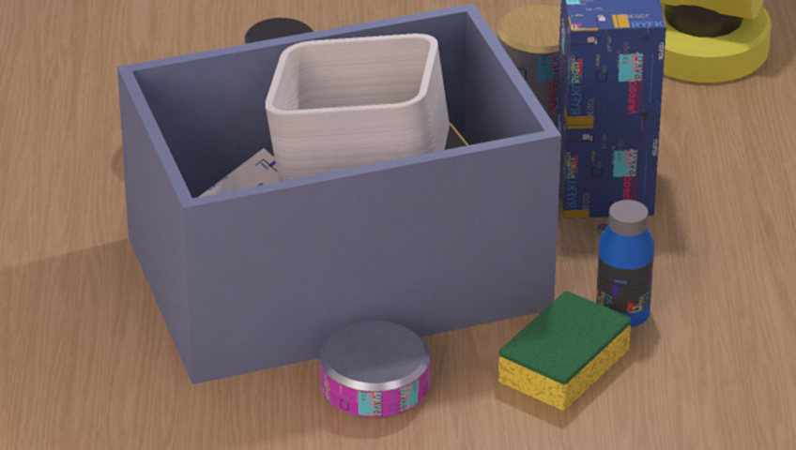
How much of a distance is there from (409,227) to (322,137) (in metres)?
0.10

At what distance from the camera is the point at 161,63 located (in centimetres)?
236.6

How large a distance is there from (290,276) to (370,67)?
0.21 m

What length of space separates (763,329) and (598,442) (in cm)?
19.6

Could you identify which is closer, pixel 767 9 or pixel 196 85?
pixel 196 85

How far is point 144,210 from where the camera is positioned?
2.37 meters

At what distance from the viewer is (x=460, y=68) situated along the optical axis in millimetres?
2461

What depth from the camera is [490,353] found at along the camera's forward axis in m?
2.34

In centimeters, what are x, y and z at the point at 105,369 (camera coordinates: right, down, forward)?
(-22.8, 11.3, 232.5)

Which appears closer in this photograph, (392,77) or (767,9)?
(392,77)

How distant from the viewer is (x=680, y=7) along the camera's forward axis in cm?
263.8

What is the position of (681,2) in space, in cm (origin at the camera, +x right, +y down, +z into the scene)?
(25.1, -19.7, 262.9)

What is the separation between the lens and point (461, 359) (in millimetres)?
2336

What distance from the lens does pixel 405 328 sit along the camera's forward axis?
7.583 ft

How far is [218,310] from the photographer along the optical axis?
89.64 inches

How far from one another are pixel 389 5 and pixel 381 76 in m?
0.37
